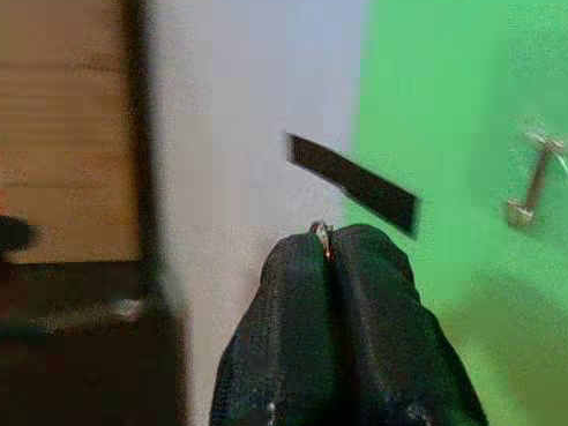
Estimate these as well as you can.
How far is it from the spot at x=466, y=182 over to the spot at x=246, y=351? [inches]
Around 4.1 in.
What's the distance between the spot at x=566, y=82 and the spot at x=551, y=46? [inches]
Around 0.4 in.
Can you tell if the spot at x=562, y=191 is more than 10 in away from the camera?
No.
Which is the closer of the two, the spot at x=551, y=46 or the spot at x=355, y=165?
The spot at x=551, y=46.
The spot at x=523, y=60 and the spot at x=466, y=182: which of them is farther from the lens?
The spot at x=466, y=182.
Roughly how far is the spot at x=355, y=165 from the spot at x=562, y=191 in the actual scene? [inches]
Around 3.9 in.
